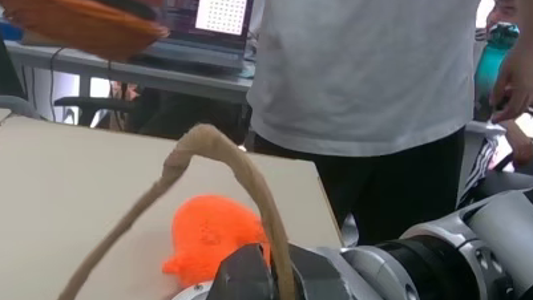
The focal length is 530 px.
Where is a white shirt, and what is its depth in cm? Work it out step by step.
Location: (383, 20)
Opposite edges: (261, 28), (473, 28)
Span in pixels = 473 - 261 = 212 px
True span ≈ 33.2 cm
Distance = focal length · true span / span in pixels = 530 · 33.2 / 212 = 83.0 cm
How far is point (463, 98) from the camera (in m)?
0.869
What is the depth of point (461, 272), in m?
0.270
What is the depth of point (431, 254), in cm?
27.4
